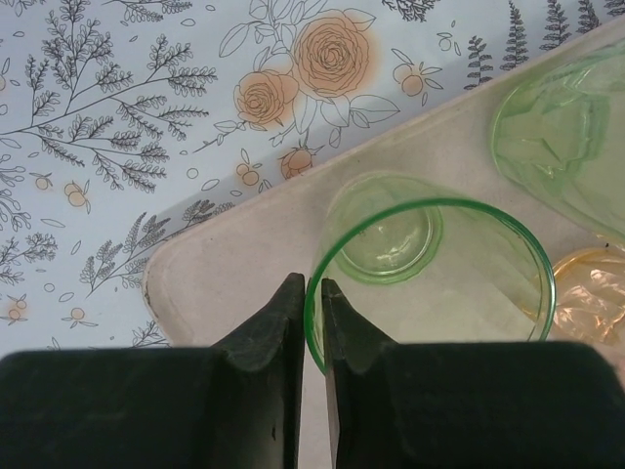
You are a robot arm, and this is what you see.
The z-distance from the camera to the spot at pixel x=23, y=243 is 8.8in.
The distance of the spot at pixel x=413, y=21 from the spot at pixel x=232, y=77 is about 3.7in.
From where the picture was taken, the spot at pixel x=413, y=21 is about 7.4in away.
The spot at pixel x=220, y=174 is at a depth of 8.3in.
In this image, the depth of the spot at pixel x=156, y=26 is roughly 7.5in.
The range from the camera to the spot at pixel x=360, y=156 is 8.0in.
